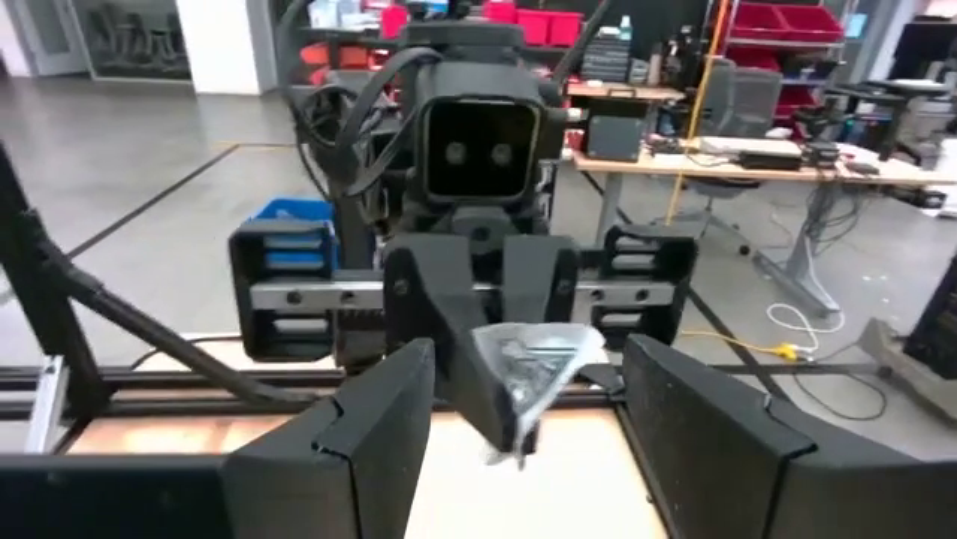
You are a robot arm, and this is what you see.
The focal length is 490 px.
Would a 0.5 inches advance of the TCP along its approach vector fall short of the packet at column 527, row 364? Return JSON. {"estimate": true}
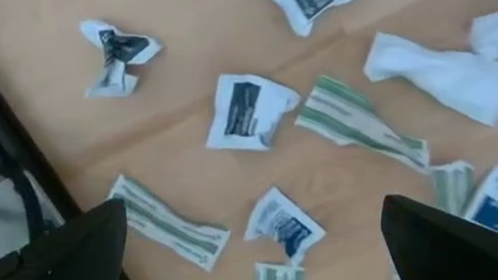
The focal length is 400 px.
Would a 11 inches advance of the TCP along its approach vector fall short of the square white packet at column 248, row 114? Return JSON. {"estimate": false}
